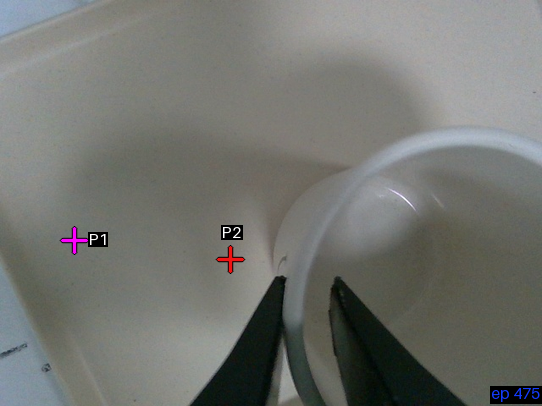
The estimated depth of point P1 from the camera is 15.5 cm.
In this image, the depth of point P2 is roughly 16.1 cm.
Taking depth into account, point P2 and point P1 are 7.2 cm apart.
